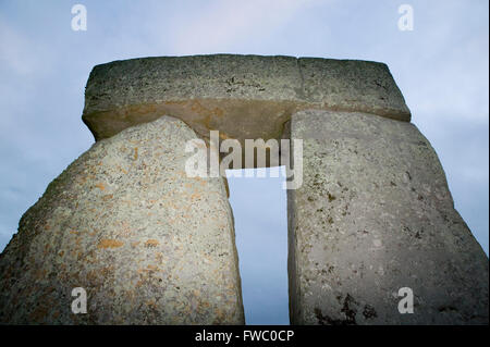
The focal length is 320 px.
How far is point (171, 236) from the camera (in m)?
3.49
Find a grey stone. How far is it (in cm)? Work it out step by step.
Position in the image: (233, 94)
Opposite edges: (86, 97), (396, 87)
Apparent size = √((396 - 86)² + (97 - 87)²) = 310 px
Real size ≈ 440.0 cm
Depth = focal length × real size / apparent size = 320 × 440.0 / 310 = 454.2 cm
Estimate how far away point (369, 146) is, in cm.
406.7
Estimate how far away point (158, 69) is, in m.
4.71
